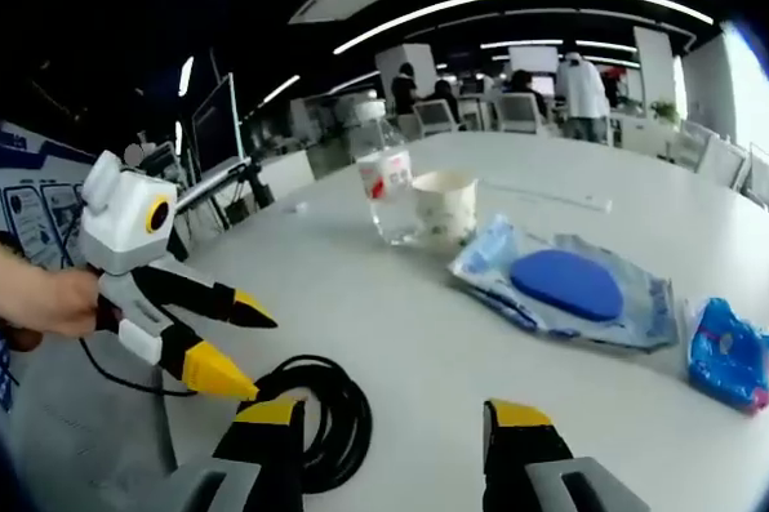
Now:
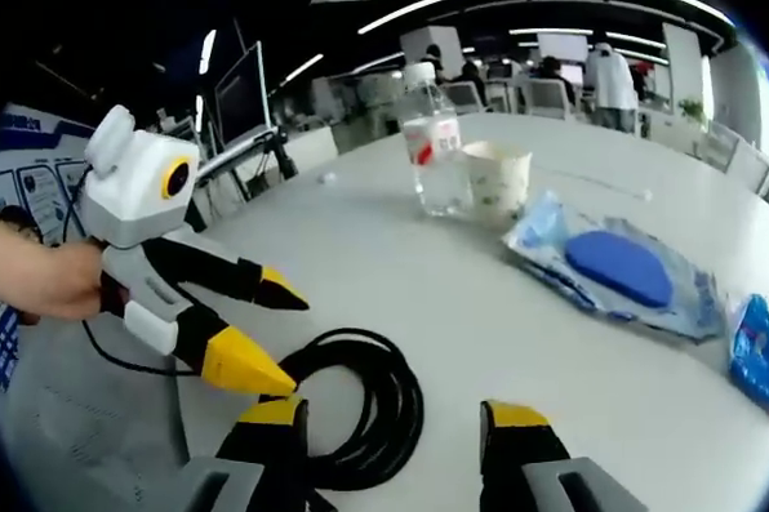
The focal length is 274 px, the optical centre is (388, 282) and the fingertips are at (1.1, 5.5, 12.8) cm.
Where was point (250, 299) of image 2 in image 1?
[226, 319]
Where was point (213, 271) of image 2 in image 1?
[192, 294]
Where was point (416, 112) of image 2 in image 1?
[369, 148]
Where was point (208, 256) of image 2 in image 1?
[188, 281]
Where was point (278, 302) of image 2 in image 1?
[249, 321]
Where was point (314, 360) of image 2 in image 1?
[281, 384]
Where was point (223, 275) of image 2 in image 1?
[201, 297]
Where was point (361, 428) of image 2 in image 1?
[320, 438]
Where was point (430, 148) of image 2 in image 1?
[382, 183]
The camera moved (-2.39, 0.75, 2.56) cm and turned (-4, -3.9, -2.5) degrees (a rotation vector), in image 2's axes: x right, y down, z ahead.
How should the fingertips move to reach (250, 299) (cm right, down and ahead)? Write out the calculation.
Same point in image 1: (226, 319)
Lens distortion: too large to triangulate
Estimated depth: about 19.3 cm
Right of the camera: about -10.7 cm
Down from the camera: about 1.3 cm
Offset = (right, down, depth) - fingertips = (-10.7, 1.3, 19.3) - (1.1, 5.5, 12.8) = (-11.8, -4.2, 6.5) cm
Between the fingers? no
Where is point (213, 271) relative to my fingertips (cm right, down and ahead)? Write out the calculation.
Same point in image 1: (192, 294)
Lens distortion: too large to triangulate
Estimated depth: about 17.3 cm
Right of the camera: about -13.0 cm
Down from the camera: about -0.9 cm
Offset = (right, down, depth) - fingertips = (-13.0, -0.9, 17.3) - (1.1, 5.5, 12.8) = (-14.1, -6.4, 4.5) cm
Between the fingers? no
